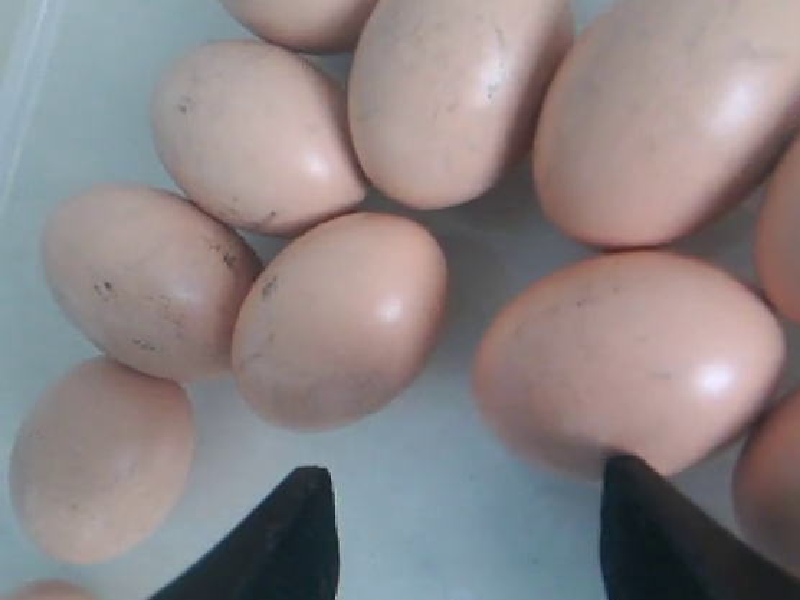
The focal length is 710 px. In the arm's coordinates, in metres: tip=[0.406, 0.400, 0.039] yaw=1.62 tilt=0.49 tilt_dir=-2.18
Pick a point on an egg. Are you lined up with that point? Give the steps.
Egg: at (628, 358)
Spot straight below the gripper: (553, 441)
Error right in the picture ≈ 0.024 m
Error up in the picture ≈ 0.028 m
Picture right, in the arm's axes = (cos(yaw), sin(yaw)) = (cos(1.62), sin(1.62)) = (-0.049, 0.999)
Picture up, in the arm's axes = (-sin(yaw), cos(yaw)) = (-0.999, -0.049)
Move = error right × picture right + error up × picture up = 0.024 × (-0.049, 0.999) + 0.028 × (-0.999, -0.049) = (-0.029, 0.023) m
New position = tip + move = (0.406, 0.400) + (-0.029, 0.023) = (0.377, 0.423) m
Distance to move = √((-0.029)² + 0.023²) = 0.037 m
Lined up (within 0.02 m)? 0.037 ≥ 0.02, so no
